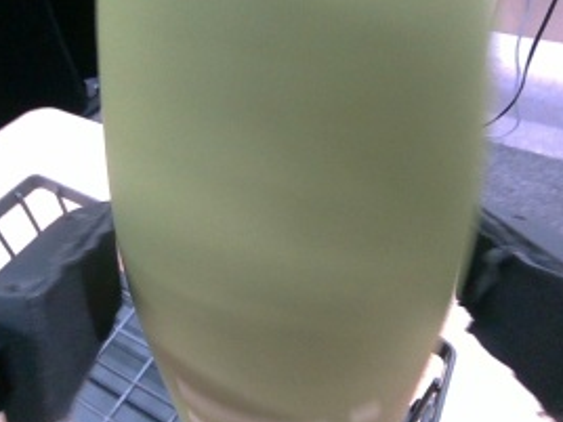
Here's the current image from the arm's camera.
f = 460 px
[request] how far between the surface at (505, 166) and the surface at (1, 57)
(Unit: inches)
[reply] 55.4 in
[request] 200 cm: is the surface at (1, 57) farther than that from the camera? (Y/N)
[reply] N
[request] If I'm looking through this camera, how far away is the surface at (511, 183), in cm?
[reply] 136.9 cm
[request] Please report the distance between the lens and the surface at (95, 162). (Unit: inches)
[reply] 16.3 in
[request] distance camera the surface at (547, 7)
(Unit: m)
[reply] 1.230 m
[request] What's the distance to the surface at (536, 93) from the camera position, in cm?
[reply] 166.2 cm
